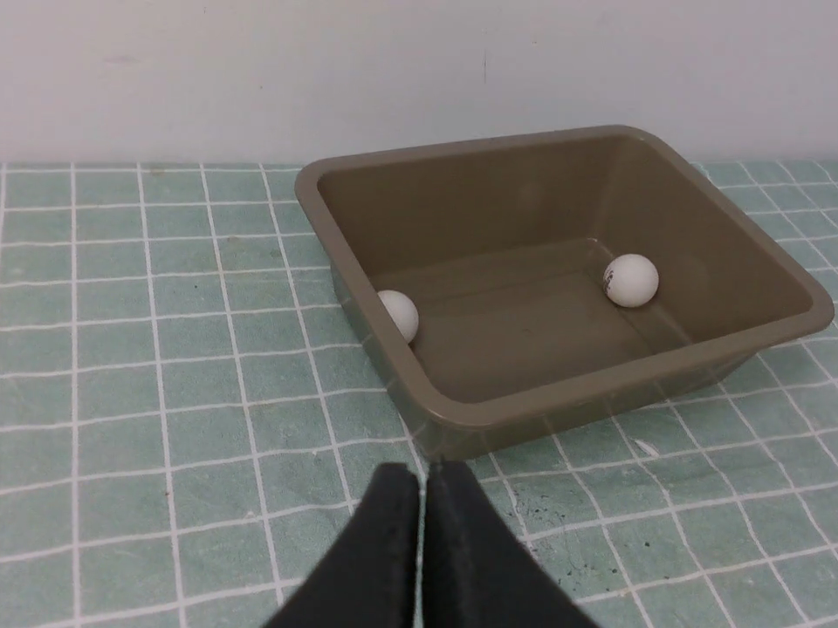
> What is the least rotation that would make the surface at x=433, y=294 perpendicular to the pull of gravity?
roughly 1°
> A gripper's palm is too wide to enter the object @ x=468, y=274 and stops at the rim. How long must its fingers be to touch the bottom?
roughly 9.6 centimetres
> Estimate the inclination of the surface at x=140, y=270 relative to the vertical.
roughly 90°
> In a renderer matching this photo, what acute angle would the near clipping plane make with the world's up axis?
roughly 43°
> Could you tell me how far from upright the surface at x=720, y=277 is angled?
roughly 8°
